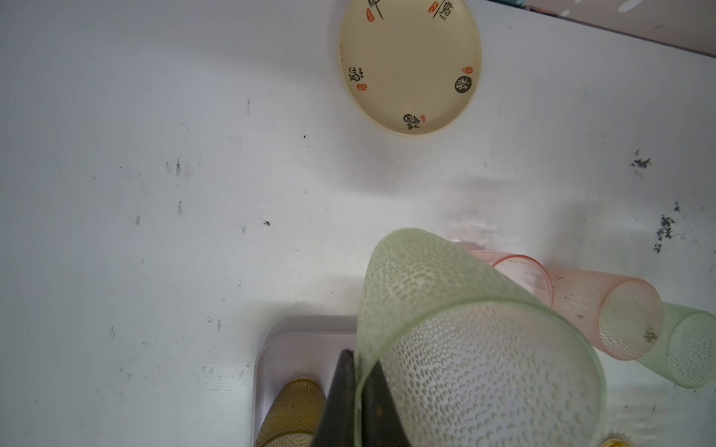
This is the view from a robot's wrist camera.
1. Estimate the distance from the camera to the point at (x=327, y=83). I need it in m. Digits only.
0.262
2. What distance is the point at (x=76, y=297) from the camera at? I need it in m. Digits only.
0.241
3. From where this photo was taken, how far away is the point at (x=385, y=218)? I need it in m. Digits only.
0.278
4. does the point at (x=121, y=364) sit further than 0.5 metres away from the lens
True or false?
False
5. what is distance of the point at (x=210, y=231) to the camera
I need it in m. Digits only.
0.254
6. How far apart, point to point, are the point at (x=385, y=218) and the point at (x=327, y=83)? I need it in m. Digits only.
0.146
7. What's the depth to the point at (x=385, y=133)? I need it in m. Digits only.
0.273
